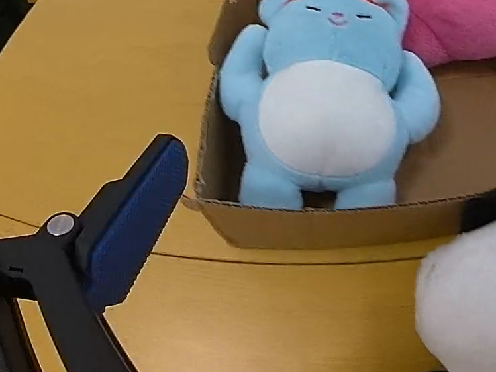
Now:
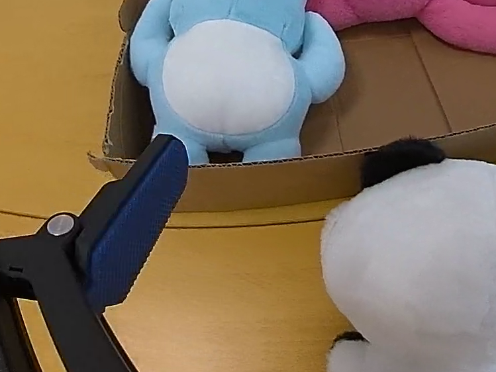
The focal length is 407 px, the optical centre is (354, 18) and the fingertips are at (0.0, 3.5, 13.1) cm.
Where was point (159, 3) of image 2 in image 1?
[252, 38]
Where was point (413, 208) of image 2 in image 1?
out of view
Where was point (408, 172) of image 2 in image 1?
out of view
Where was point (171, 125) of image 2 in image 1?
[265, 164]
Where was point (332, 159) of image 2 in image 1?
[437, 205]
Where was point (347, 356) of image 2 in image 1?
out of view
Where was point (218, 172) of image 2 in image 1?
[322, 216]
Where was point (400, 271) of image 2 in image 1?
[486, 310]
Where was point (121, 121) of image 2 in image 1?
[213, 159]
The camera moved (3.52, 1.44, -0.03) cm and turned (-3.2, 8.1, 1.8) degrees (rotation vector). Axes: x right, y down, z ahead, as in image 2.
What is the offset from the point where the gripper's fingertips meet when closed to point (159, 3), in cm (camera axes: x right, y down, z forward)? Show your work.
In image 1: (252, 38)
Lens distortion: too large to triangulate
Estimated depth: about 32.1 cm
Right of the camera: about -16.7 cm
Down from the camera: about -1.3 cm
From the fingertips = (right, down, depth) - fingertips = (-16.7, -1.3, 32.1) - (0.0, 3.5, 13.1) = (-16.7, -4.8, 19.0) cm
Would the fingertips close on that exact spot? no
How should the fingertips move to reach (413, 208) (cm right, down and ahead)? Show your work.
In image 1: out of view, so can't triangulate
Estimated depth: about 19.9 cm
Right of the camera: about 3.2 cm
Down from the camera: about 10.2 cm
From the fingertips = (right, down, depth) - fingertips = (3.2, 10.2, 19.9) - (0.0, 3.5, 13.1) = (3.2, 6.7, 6.8) cm
Would the fingertips close on that exact spot? no
